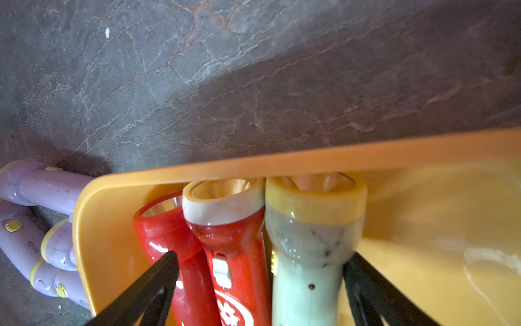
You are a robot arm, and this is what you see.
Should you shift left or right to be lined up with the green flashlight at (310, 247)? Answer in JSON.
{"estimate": "right"}
